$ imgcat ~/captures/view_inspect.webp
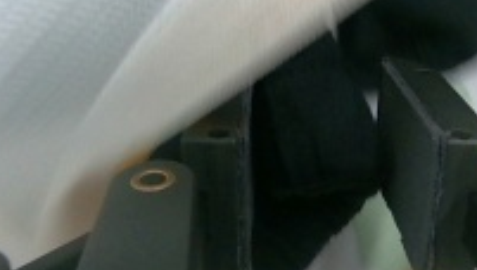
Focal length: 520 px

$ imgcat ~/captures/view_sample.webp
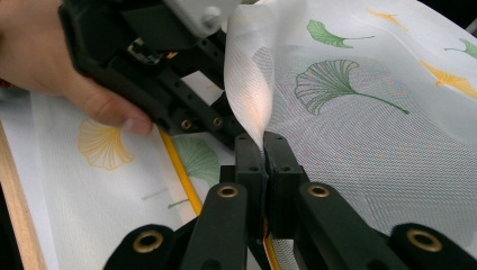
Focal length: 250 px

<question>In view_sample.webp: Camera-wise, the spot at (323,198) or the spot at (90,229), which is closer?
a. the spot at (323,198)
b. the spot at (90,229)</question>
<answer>a. the spot at (323,198)</answer>
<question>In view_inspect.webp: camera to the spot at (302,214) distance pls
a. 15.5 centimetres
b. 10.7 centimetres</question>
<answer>b. 10.7 centimetres</answer>
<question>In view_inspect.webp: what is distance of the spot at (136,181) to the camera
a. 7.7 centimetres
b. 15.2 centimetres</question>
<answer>a. 7.7 centimetres</answer>
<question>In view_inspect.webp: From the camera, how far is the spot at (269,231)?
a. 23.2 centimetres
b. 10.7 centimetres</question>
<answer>b. 10.7 centimetres</answer>
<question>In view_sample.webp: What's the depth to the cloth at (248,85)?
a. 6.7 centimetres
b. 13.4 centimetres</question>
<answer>b. 13.4 centimetres</answer>
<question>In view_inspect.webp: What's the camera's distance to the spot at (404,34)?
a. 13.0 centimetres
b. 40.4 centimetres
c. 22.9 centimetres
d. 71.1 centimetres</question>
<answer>a. 13.0 centimetres</answer>
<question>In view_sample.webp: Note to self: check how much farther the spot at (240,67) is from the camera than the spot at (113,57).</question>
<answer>2.3 centimetres</answer>
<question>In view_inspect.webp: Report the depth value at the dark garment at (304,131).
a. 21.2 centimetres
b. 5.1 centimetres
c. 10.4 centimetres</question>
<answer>c. 10.4 centimetres</answer>
